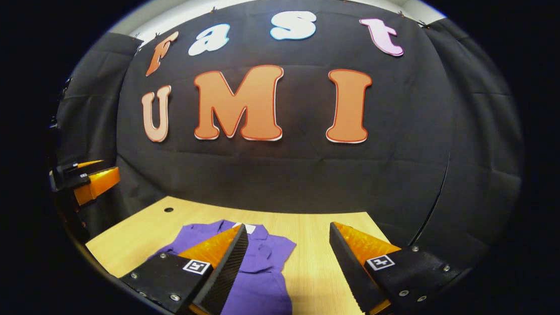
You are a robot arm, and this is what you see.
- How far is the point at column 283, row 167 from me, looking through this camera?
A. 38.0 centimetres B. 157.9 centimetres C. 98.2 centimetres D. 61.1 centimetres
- D
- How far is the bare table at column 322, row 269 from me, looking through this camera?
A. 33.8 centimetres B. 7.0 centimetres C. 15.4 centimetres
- A
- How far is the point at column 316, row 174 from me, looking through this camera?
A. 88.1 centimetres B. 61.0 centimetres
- B
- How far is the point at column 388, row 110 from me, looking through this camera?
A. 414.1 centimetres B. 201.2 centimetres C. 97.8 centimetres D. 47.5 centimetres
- D
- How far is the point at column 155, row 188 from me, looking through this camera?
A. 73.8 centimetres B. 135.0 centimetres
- A
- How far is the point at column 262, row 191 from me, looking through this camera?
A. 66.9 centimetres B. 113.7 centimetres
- A
